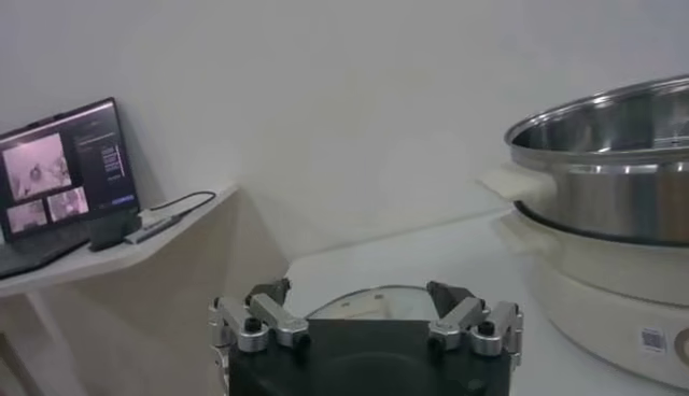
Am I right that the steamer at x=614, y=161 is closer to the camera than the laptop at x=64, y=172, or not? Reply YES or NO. YES.
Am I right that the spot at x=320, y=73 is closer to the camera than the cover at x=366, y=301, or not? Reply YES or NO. NO.
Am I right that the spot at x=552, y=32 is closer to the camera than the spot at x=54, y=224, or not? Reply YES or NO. YES.
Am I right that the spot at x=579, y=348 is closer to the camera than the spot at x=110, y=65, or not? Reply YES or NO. YES.
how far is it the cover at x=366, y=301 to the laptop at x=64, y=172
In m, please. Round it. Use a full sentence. Between the cover at x=366, y=301 and the laptop at x=64, y=172, the distance is 0.72 meters.
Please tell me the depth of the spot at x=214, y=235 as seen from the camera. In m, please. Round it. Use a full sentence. From where the picture was taken, the spot at x=214, y=235 is about 0.82 meters away.
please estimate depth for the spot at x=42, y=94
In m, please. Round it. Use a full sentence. Looking through the camera, the spot at x=42, y=94 is about 0.77 meters away.
